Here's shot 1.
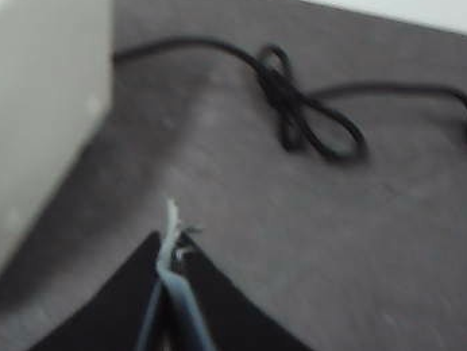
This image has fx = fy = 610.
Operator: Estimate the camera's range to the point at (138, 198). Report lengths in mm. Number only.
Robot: 456
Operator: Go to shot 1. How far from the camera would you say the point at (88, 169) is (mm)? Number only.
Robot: 469
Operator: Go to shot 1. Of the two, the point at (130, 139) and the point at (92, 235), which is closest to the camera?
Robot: point at (92, 235)
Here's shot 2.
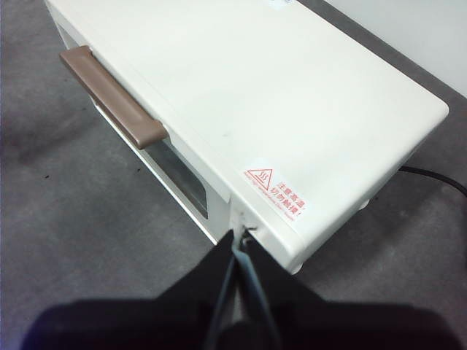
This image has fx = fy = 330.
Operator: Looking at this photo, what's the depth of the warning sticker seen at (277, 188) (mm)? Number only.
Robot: 232
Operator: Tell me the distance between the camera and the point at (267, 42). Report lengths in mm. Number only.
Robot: 304
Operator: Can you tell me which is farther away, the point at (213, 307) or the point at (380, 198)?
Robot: point at (380, 198)
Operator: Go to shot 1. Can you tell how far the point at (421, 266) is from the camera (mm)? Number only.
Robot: 446
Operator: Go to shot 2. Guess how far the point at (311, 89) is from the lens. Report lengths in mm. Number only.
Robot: 279
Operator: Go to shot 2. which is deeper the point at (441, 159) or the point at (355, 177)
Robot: point at (441, 159)
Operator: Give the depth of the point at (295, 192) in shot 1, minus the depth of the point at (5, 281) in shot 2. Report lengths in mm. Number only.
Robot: 103
